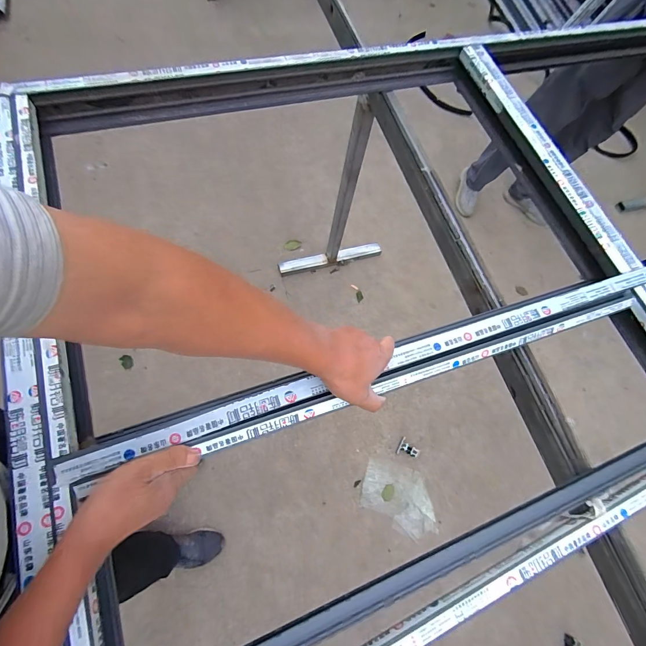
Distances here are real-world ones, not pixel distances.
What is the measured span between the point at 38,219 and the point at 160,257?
0.241ft

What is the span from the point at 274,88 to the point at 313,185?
1.012 metres

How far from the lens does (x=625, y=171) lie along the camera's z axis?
209.7 cm

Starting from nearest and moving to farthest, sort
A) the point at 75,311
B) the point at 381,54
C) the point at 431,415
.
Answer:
the point at 75,311 < the point at 381,54 < the point at 431,415

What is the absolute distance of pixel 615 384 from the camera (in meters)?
1.465

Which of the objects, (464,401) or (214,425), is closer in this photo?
(214,425)

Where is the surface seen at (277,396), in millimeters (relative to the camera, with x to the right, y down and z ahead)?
(-62, 99, 447)

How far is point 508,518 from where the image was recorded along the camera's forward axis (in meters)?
0.472

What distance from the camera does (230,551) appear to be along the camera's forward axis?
115.7cm

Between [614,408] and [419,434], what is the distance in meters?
0.861

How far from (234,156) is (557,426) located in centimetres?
174.2

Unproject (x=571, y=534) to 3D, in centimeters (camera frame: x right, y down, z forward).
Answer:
(34.9, 29.7, 46.9)

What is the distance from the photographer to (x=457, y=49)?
2.629 feet

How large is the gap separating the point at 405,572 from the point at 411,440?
3.172ft

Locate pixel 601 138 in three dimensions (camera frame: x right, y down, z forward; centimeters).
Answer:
(115.3, -76.2, 143.1)

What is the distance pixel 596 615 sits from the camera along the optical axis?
1152mm

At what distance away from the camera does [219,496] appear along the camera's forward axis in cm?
120.3

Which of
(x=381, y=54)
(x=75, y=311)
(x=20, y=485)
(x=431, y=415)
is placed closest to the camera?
(x=75, y=311)

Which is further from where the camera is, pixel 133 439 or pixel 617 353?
pixel 617 353

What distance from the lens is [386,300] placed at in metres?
1.589

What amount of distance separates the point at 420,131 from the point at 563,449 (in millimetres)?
2067

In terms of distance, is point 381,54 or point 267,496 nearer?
point 381,54

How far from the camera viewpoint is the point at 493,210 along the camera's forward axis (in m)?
1.814
